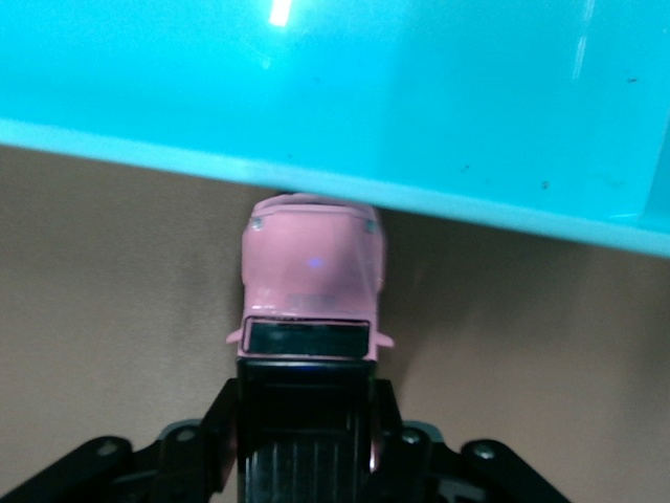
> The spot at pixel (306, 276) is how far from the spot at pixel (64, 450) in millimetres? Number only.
145
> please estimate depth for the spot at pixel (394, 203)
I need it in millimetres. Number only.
151
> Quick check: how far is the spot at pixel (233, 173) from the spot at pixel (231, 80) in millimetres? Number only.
38
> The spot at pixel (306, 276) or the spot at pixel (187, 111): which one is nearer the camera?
spot at pixel (306, 276)
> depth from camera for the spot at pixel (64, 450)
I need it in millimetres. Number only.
180
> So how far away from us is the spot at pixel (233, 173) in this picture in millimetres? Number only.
161
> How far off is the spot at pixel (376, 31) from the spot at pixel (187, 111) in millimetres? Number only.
82
